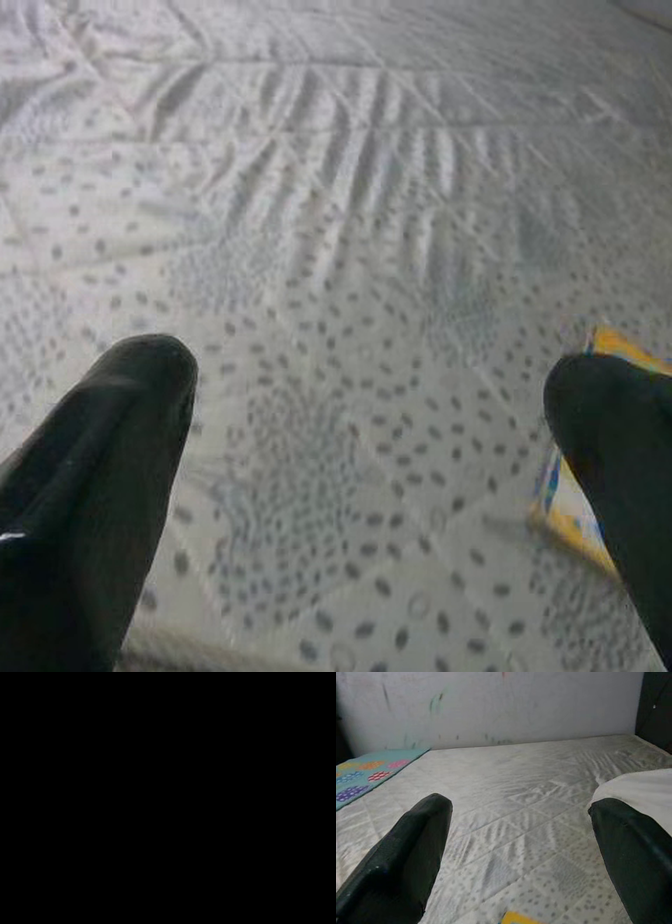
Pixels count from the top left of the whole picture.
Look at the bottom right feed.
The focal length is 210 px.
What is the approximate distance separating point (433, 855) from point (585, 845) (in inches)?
18.42

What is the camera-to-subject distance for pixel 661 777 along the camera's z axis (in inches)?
16.93

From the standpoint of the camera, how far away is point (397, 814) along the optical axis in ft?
2.332

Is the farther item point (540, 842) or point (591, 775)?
point (591, 775)

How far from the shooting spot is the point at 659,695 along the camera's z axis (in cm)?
94.7

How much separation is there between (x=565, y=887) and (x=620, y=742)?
0.946m

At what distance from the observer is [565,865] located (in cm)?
43.8

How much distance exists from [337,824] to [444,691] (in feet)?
3.074

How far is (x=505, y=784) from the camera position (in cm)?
81.9

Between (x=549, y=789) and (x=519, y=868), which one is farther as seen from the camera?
(x=549, y=789)

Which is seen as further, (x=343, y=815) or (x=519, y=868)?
(x=343, y=815)

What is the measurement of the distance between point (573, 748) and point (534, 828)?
689 mm

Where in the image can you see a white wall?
(494, 703)

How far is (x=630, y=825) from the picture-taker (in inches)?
2.89

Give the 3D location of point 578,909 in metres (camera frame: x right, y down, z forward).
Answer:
(0.125, 0.190, 0.353)

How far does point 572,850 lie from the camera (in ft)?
1.559

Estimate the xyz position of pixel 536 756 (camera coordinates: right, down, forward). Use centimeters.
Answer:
(16.0, -19.7, 106.1)

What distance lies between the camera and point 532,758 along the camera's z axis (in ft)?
3.407
